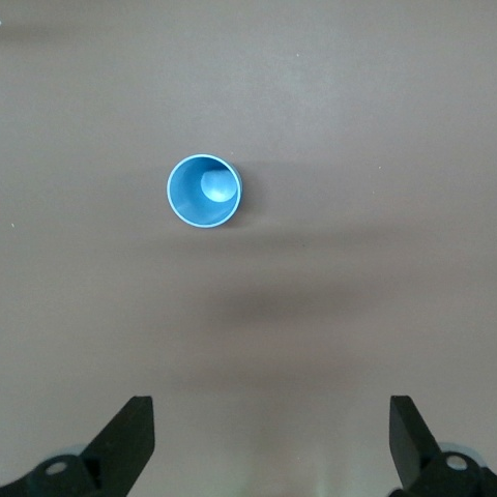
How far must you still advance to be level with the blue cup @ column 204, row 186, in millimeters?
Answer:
approx. 382 millimeters
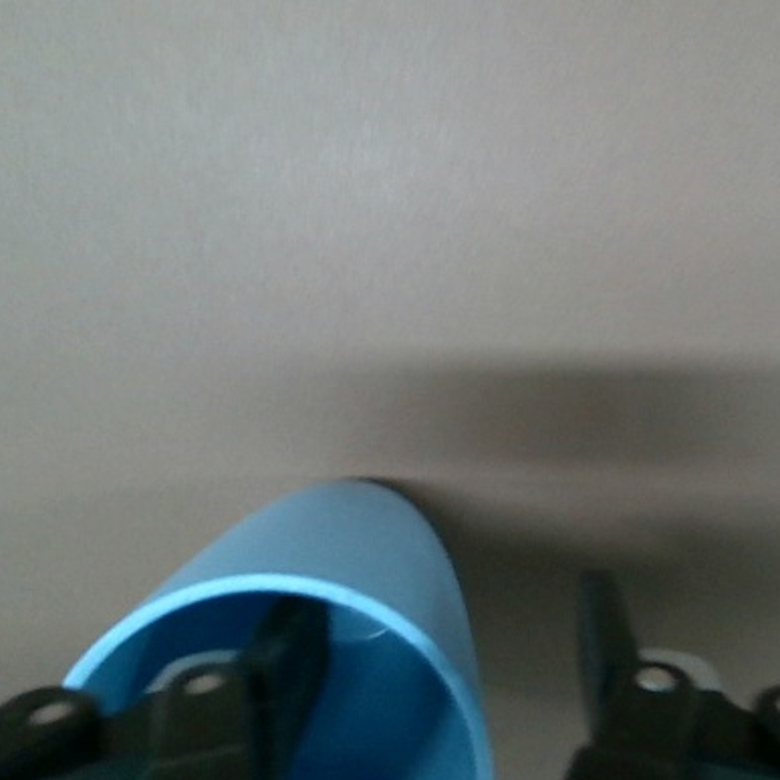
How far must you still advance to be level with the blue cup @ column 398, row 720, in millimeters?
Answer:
approx. 18 millimeters
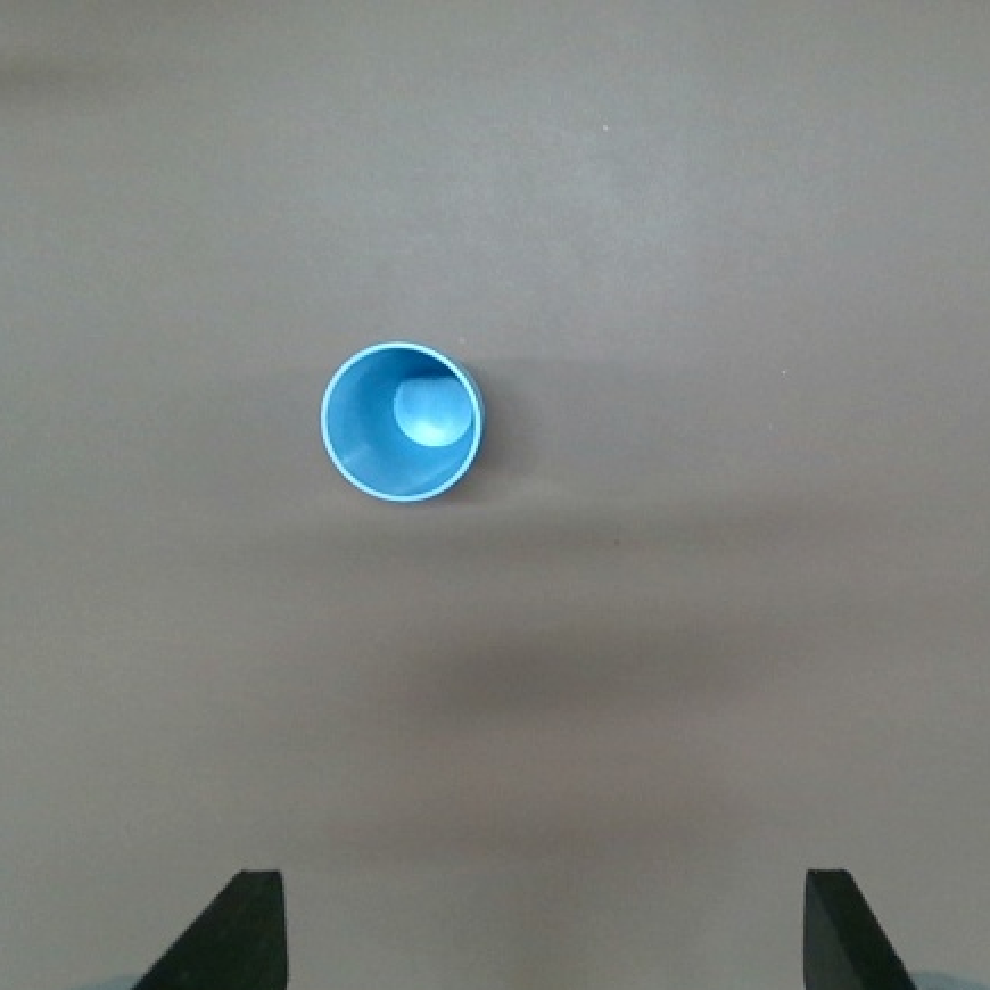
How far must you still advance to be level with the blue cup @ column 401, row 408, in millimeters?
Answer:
approx. 386 millimeters
